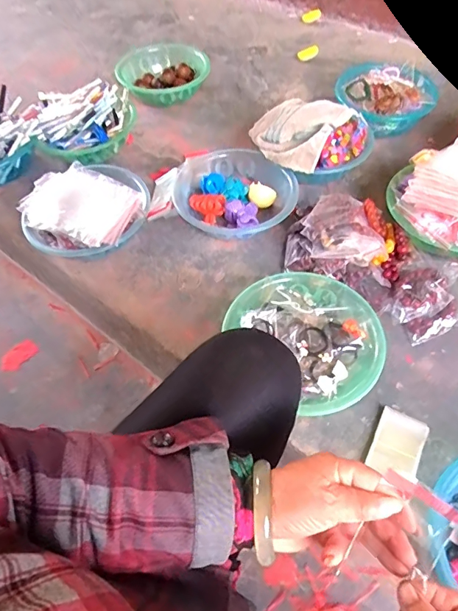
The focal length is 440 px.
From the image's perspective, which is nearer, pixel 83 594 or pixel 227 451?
pixel 83 594

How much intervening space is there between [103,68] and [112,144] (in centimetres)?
49.7

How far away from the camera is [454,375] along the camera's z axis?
2.261 feet

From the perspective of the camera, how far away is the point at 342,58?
1221mm

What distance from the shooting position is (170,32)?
4.643 ft

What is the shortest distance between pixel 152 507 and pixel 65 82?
4.218 ft

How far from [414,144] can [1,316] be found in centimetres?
104.7

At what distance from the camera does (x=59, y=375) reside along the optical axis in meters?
0.910

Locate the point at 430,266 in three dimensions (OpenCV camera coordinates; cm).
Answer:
(35.9, -6.9, 78.9)

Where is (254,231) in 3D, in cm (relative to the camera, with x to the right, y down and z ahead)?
(4.6, -13.5, 80.6)

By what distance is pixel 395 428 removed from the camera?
0.643 metres

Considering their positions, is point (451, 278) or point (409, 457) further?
point (451, 278)

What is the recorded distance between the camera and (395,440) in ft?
2.075

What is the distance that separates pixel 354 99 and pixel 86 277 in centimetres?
71.2

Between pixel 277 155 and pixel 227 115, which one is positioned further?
pixel 227 115

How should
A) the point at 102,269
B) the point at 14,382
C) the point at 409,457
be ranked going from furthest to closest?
the point at 14,382, the point at 102,269, the point at 409,457

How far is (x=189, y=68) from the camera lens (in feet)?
3.732

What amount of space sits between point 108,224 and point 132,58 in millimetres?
591

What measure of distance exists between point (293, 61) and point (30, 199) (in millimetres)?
837

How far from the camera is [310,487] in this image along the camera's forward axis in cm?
33.2

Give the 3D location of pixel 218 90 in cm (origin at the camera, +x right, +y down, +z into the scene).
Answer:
(-2.9, -57.9, 119.5)

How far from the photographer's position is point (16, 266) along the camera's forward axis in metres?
1.067

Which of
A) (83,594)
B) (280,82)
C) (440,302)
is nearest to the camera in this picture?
(83,594)
